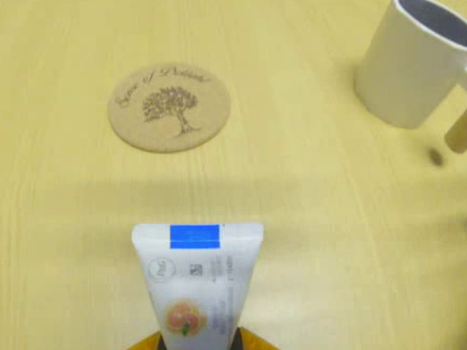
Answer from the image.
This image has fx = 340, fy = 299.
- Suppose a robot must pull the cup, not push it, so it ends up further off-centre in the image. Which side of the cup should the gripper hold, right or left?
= right
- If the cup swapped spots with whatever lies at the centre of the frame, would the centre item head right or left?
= right
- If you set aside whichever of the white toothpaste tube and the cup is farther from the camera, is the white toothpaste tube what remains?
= yes
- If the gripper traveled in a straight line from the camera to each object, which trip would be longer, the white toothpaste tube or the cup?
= the cup
